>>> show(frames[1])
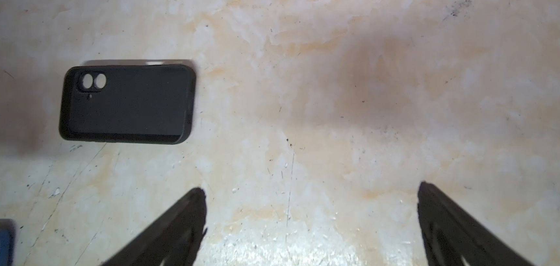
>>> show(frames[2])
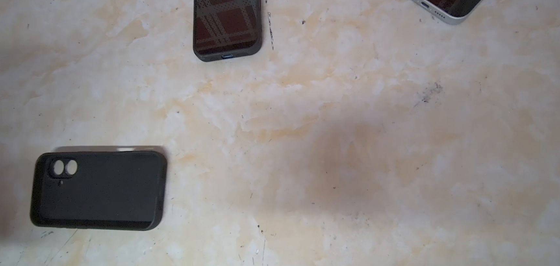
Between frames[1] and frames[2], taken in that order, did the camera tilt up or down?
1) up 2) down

1

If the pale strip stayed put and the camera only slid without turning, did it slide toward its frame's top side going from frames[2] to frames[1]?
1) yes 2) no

2

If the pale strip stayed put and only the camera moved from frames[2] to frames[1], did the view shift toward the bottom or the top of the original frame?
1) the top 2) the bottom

2

